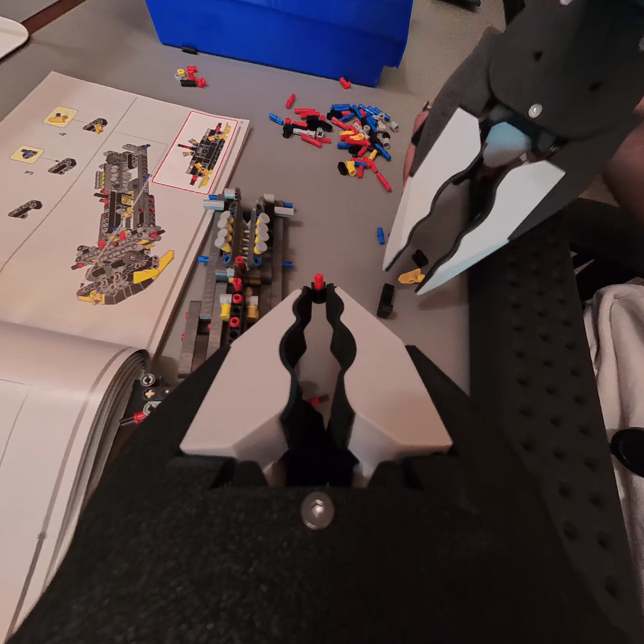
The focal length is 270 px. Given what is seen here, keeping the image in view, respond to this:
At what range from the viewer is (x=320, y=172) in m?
0.277

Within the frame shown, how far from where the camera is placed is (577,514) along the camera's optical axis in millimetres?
164

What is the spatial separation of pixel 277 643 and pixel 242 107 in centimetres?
39.1

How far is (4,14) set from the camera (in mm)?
292

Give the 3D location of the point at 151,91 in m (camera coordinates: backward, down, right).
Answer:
(-0.282, -0.241, -0.179)

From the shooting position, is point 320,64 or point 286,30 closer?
point 286,30

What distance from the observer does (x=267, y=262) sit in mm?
209

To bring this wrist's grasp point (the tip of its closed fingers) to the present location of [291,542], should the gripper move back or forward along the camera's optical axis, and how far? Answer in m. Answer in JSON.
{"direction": "back", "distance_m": 0.107}

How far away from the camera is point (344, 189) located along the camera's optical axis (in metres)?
0.273

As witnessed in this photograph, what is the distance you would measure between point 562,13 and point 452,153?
65 mm

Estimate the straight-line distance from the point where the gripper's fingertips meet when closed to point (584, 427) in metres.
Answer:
0.207

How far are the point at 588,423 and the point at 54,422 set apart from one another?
1.060 ft

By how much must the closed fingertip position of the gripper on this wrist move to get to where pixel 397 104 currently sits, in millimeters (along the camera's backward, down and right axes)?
(-199, -269, 99)

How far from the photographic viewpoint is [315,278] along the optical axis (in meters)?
0.139

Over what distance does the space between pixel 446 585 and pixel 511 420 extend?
17.9 cm

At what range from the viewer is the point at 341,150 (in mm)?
296

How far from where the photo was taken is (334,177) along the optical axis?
0.277 metres

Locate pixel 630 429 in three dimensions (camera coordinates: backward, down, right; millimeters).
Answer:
(-189, 75, 216)

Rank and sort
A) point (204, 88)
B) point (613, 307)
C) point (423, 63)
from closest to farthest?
1. point (613, 307)
2. point (204, 88)
3. point (423, 63)

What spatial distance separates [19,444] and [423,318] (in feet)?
0.841

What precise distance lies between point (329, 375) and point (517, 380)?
135mm

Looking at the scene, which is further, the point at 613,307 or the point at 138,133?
the point at 613,307

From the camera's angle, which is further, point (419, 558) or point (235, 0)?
point (235, 0)

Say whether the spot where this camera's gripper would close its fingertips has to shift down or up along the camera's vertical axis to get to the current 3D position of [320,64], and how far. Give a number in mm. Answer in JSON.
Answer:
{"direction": "up", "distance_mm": 302}

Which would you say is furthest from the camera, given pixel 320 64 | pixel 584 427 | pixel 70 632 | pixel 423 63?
pixel 423 63

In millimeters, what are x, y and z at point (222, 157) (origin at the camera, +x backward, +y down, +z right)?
(-259, -158, -95)

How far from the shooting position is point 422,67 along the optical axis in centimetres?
40.0
